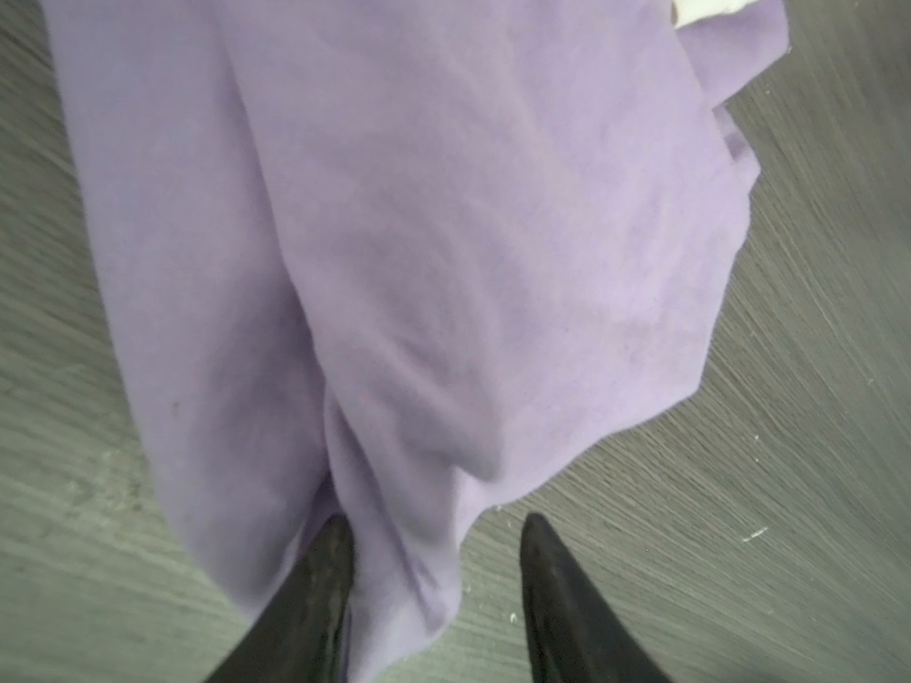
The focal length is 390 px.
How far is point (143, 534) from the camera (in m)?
0.107
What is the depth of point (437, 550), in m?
0.089
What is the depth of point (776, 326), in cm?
20.3
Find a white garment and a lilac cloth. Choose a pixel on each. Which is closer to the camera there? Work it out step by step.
White garment: at (706, 2), depth ≈ 13.0 cm
Lilac cloth: at (416, 188), depth ≈ 8.1 cm
Comparison: 8.1 < 13.0
Closer: lilac cloth
